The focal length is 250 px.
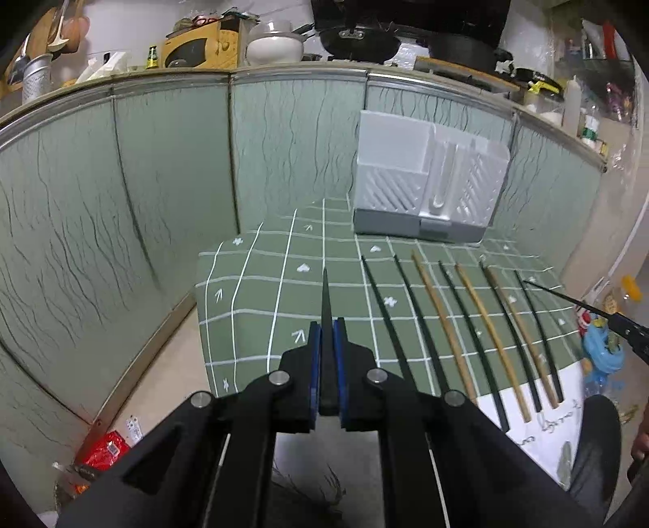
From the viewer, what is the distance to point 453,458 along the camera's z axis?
0.04 m

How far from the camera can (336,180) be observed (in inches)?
29.64

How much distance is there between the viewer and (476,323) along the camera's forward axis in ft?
0.81

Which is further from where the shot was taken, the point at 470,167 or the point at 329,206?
the point at 329,206

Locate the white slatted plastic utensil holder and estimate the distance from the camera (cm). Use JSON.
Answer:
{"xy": [426, 179], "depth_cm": 32.1}

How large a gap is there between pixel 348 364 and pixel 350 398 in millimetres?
14

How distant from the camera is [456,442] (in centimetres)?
4.6

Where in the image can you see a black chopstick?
[325,301]

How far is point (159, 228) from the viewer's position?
56.2 cm

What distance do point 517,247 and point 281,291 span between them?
480 millimetres

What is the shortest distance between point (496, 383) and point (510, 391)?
21mm

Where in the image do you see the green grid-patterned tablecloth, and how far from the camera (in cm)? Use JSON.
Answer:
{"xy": [260, 284], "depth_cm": 27.4}

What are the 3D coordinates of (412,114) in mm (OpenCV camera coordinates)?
(244, -430, 567)

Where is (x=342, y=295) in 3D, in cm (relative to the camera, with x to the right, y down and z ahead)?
(2.0, 2.9, 27.3)

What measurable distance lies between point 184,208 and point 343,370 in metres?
0.73

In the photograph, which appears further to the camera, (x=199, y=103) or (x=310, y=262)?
(x=199, y=103)

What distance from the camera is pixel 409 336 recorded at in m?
0.23

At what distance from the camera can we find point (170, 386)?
57.8cm

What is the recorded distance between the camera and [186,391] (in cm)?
57.8

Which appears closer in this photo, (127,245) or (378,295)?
(378,295)
